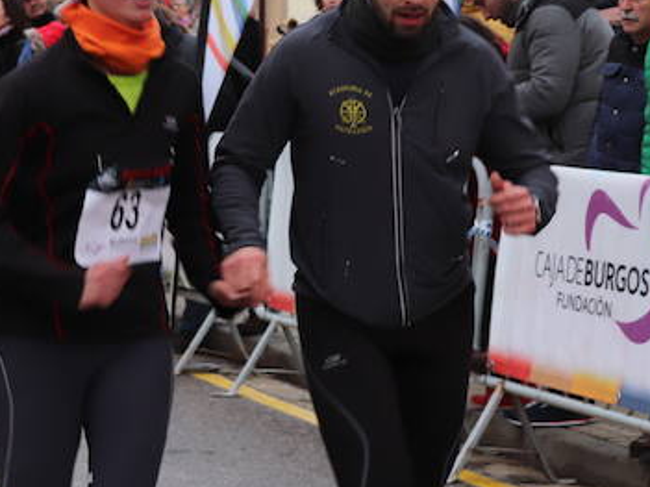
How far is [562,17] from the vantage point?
959cm

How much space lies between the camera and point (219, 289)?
487cm

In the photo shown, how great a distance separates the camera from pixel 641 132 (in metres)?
9.01

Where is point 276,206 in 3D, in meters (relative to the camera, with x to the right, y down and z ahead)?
(-0.23, -0.18, 10.35)

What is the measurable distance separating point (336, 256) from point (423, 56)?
516 mm

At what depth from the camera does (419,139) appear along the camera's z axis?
16.8 feet

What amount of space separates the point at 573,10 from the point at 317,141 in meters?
4.78

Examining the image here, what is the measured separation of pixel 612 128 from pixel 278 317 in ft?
6.68

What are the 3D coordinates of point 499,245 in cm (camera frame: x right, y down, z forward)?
(69, 1, 874)

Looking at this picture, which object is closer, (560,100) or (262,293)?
(262,293)

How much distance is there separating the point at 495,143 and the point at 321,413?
2.56ft

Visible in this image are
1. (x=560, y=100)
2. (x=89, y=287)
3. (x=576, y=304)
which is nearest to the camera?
(x=89, y=287)

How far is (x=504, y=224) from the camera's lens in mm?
5082

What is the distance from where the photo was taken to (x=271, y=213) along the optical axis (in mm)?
10559

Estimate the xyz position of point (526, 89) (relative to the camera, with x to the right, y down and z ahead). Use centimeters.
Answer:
(89, -67, 962)

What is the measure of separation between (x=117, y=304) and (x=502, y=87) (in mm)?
1131

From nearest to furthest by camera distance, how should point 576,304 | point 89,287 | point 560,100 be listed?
point 89,287 < point 576,304 < point 560,100

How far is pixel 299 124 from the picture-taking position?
5.20 meters

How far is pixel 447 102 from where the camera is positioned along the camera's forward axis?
517 centimetres

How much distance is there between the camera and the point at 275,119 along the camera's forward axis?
17.1ft

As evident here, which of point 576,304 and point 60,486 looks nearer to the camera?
point 60,486

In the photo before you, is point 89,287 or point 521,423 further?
point 521,423

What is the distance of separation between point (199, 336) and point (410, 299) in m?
6.16
